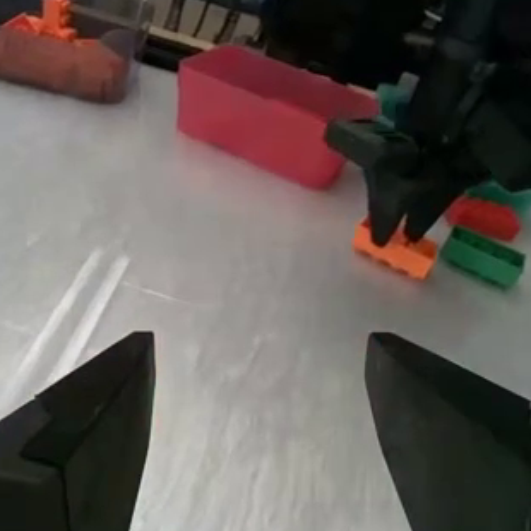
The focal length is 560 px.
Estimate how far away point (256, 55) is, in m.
0.636
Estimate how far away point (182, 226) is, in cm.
44.2
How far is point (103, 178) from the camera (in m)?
0.474
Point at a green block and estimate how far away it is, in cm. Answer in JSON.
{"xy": [480, 259], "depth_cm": 46.3}
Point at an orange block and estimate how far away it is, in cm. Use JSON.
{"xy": [394, 250], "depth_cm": 43.7}
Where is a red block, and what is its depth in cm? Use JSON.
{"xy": [485, 216], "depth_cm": 52.6}
